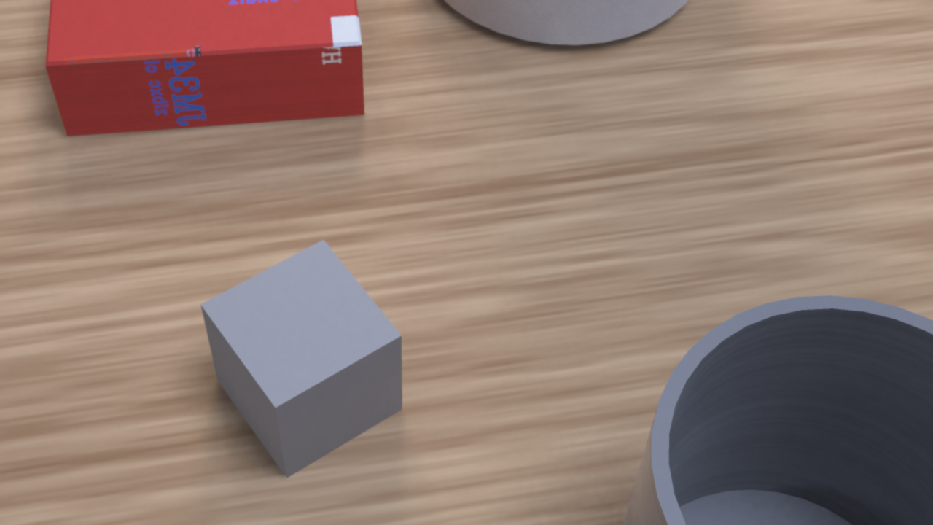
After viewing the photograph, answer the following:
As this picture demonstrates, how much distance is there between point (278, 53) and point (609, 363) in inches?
4.72

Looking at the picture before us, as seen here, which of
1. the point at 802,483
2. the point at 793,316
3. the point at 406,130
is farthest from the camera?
the point at 406,130

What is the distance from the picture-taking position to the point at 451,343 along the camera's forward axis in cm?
34.0

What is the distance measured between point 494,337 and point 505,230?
0.113 ft

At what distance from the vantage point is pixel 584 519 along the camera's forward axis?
31.2 centimetres

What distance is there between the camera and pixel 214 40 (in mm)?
359

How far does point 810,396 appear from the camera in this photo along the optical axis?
27.9cm

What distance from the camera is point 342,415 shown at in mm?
311

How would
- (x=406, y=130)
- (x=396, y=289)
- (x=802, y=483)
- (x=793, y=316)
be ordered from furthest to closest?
(x=406, y=130), (x=396, y=289), (x=802, y=483), (x=793, y=316)

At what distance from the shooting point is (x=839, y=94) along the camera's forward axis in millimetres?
395

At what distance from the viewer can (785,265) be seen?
1.173 feet

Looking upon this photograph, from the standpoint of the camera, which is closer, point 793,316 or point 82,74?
point 793,316

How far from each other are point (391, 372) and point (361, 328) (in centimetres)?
1.5

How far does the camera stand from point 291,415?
296mm

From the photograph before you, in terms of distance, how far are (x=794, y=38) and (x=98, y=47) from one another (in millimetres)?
204

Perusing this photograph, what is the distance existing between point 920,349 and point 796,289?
0.098 metres

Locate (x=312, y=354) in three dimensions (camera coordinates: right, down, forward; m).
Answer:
(-0.034, 0.020, 0.298)

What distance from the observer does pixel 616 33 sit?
398 mm

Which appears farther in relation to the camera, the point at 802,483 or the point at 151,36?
the point at 151,36

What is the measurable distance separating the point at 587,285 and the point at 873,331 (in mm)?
105

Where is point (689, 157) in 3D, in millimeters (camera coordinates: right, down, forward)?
(62, -29, 379)

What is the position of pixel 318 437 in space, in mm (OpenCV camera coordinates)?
(-34, 40, 311)
